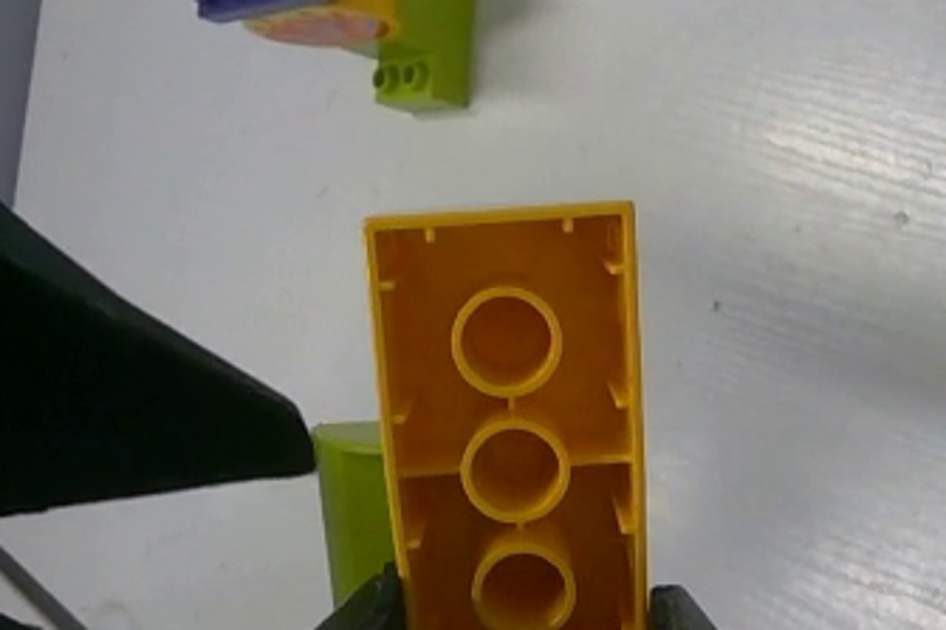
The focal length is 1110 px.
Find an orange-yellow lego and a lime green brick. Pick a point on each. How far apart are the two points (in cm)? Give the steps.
Orange-yellow lego: at (501, 309), depth ≈ 13.3 cm
Lime green brick: at (424, 63), depth ≈ 39.9 cm
Difference across the image ≈ 13.4 cm
Depth difference = 39.9 − 13.3 = 26.6 cm
Total distance = √(difference across the image² + depth difference²) = √(13.4² + 26.6²) = 29.8 cm
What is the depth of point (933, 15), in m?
0.298
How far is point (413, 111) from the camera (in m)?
0.430
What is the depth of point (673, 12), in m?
0.352
